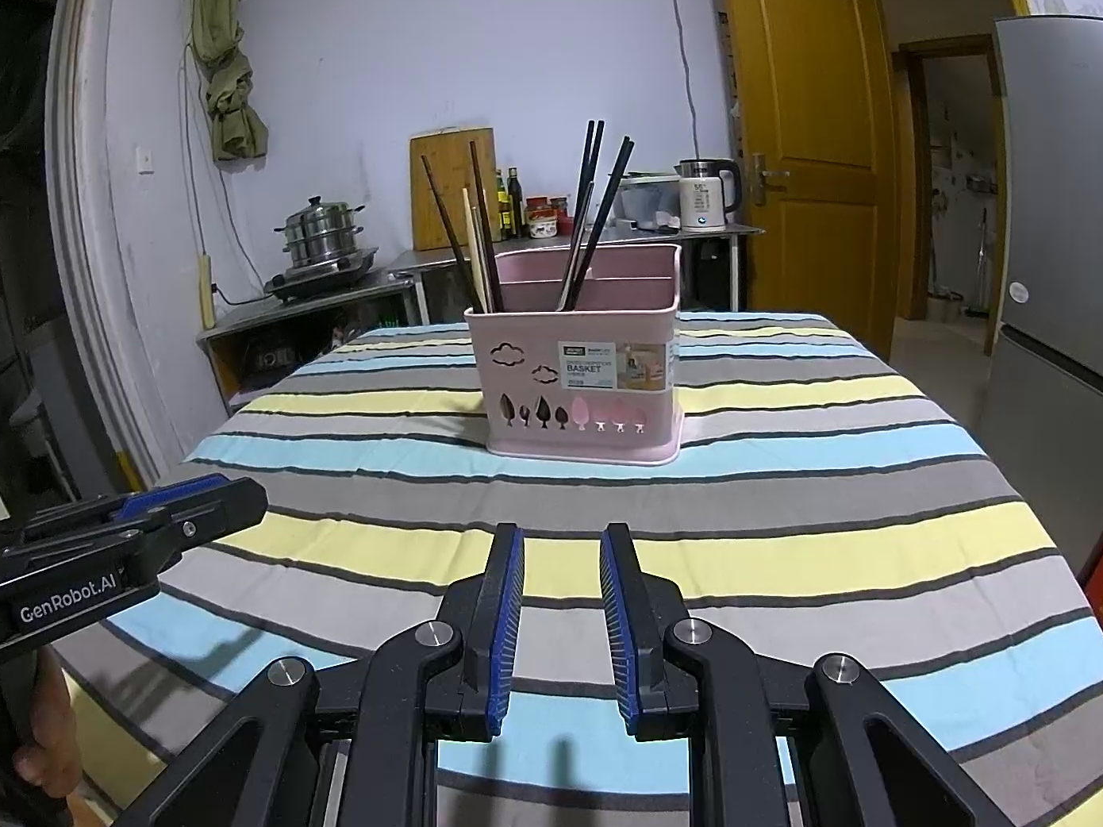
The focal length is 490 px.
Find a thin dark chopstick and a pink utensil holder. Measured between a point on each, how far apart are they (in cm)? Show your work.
Thin dark chopstick: at (492, 269), depth: about 35.4 cm
Pink utensil holder: at (581, 383), depth: about 32.9 cm
Difference in the image plane: about 11.0 cm
Depth difference = 35.4 - 32.9 = 2.5 cm
Distance = sqrt(difference in the image plane^2 + depth difference^2) = sqrt(11.0^2 + 2.5^2) = 11.3 cm
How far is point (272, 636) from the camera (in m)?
0.22
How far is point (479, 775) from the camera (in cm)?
15.3
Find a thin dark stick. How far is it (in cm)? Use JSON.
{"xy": [624, 154], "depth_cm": 30.7}
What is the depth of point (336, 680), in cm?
6.9
